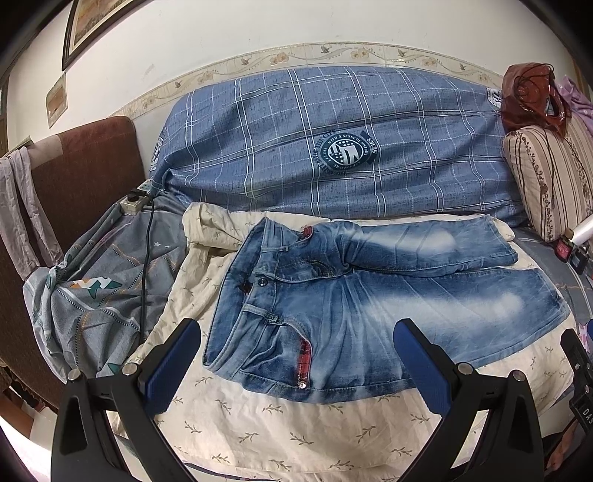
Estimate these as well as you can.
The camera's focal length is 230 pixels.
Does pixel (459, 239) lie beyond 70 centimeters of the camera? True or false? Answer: false
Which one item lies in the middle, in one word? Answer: Jeans
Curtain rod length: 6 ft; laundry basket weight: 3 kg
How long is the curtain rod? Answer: 6 ft
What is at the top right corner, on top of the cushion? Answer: It is a shiny reddish-brown bag.
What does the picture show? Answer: A pair of blue jeans lies on a patterned cream cloth on a sofa, with black and blue gripper fingers in the foreground.
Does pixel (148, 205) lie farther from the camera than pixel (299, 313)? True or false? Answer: true
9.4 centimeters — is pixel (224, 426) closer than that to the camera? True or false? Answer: false
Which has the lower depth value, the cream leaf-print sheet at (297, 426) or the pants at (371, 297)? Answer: the cream leaf-print sheet
